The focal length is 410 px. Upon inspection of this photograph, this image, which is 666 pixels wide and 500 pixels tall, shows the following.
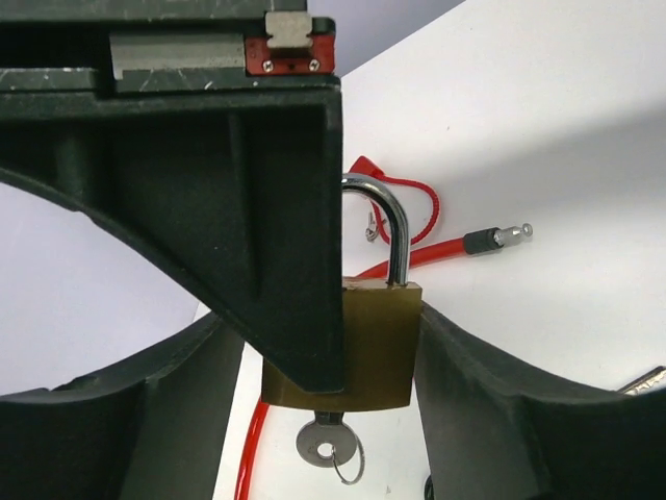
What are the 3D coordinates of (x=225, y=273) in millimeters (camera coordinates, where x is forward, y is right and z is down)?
(103, -28, 4)

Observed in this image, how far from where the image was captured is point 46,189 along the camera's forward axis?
8.7cm

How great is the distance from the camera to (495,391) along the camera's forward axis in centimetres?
7.1

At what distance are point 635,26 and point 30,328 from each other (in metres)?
0.708

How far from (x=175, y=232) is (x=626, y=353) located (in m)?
0.233

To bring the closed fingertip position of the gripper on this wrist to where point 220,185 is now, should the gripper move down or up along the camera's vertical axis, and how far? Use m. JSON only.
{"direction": "up", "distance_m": 0.035}

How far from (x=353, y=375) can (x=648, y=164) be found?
0.235 metres

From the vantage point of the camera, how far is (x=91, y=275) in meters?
0.579

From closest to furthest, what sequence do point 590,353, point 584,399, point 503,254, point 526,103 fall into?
1. point 584,399
2. point 590,353
3. point 503,254
4. point 526,103

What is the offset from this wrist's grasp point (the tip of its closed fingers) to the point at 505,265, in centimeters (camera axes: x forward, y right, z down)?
(13.5, 12.4, -1.3)

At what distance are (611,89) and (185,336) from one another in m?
0.314

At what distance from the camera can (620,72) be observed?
0.272m

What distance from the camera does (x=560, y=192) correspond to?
0.273 metres

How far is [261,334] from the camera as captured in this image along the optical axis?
10.8 cm

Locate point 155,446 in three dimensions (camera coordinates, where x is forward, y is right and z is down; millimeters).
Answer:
(74, -33, 35)

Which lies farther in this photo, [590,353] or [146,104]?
[590,353]

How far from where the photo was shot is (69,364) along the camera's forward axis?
0.554 metres

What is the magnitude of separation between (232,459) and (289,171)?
438mm

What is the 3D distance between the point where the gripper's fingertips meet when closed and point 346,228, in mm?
299

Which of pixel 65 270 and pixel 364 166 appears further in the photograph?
pixel 65 270

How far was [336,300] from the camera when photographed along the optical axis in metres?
0.107

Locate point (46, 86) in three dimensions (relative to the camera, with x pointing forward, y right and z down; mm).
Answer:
(81, -58, -34)

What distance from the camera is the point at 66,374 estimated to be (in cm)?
55.2

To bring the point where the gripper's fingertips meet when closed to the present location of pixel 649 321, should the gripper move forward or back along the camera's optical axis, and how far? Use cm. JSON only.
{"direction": "forward", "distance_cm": 6.2}

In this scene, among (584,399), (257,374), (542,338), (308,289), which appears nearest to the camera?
(584,399)
